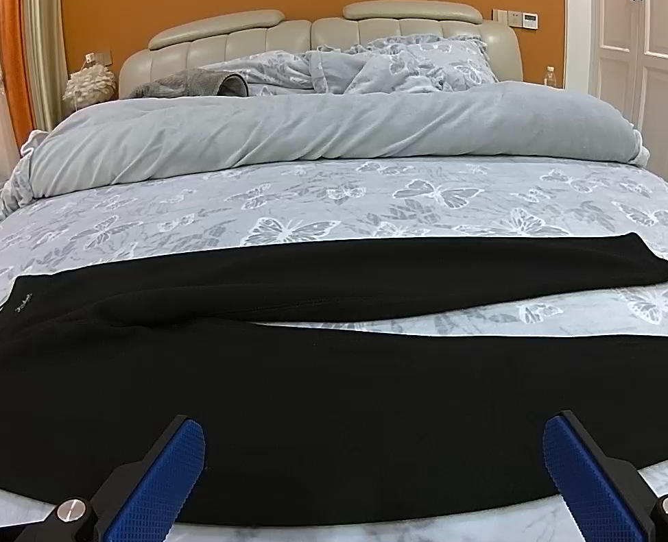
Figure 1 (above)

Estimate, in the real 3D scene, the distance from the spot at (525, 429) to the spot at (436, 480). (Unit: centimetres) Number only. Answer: 7.4
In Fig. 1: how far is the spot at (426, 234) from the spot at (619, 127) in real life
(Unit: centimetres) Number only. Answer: 67.5
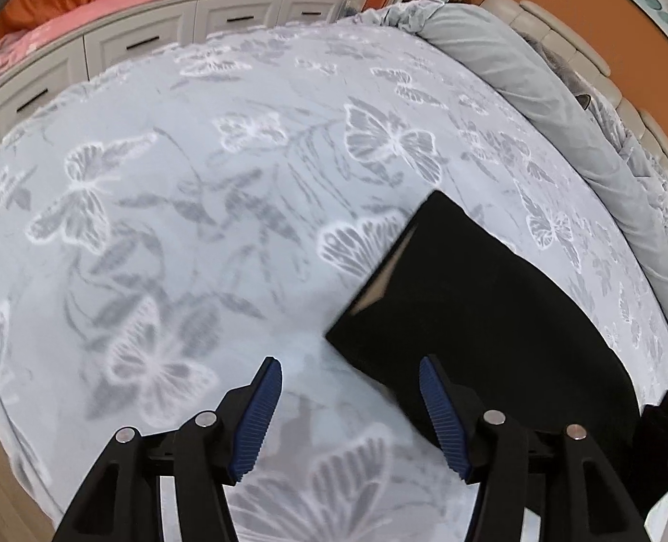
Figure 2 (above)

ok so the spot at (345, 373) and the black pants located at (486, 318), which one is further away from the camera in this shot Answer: black pants located at (486, 318)
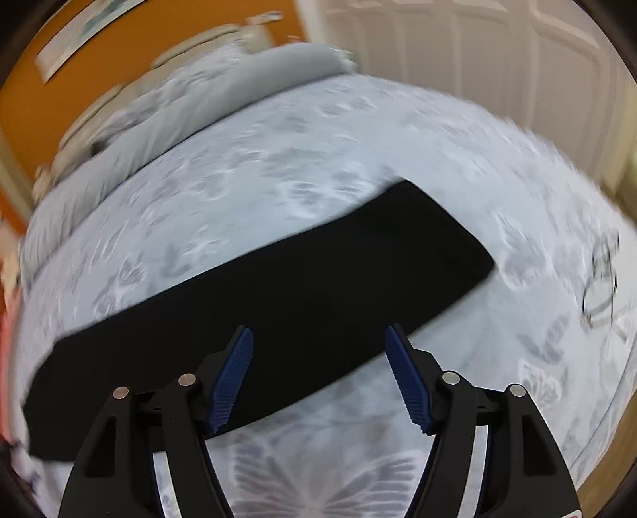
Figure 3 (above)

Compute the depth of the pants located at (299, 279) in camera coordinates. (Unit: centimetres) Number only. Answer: 20.9
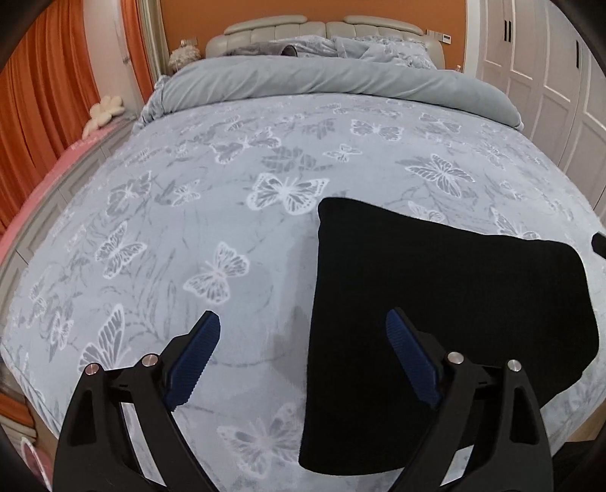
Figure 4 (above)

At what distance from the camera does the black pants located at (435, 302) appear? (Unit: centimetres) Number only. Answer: 18.1
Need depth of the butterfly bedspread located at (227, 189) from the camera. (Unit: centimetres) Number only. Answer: 34.0
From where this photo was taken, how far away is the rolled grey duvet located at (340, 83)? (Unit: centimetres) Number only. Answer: 69.9
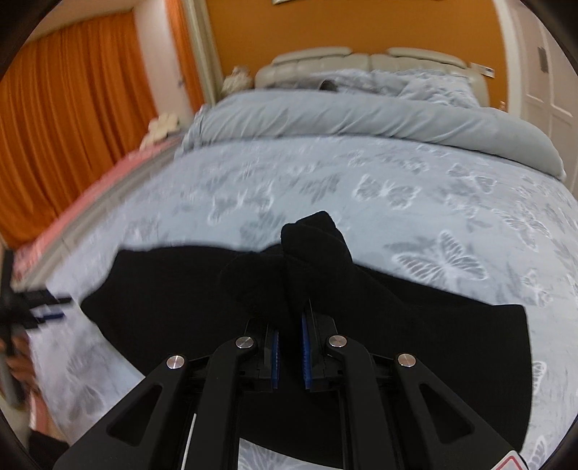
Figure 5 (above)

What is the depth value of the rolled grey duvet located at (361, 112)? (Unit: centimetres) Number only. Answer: 65.8
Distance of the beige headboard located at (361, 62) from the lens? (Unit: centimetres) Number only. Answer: 115.6
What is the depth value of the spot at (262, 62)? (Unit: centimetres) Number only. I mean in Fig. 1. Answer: 133.7
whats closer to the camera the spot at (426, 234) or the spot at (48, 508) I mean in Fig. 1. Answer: spot at (48, 508)
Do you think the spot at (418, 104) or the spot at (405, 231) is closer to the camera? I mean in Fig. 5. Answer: spot at (405, 231)
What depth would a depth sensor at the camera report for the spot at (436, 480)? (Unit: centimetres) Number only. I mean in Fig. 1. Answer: 23.3
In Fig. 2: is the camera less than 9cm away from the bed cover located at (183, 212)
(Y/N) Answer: N.
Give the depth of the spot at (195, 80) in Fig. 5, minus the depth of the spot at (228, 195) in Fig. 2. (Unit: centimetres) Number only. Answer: 121.6
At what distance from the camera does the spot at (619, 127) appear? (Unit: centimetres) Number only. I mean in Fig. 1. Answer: 80.6
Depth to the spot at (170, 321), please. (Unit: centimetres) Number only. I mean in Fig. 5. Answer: 22.9
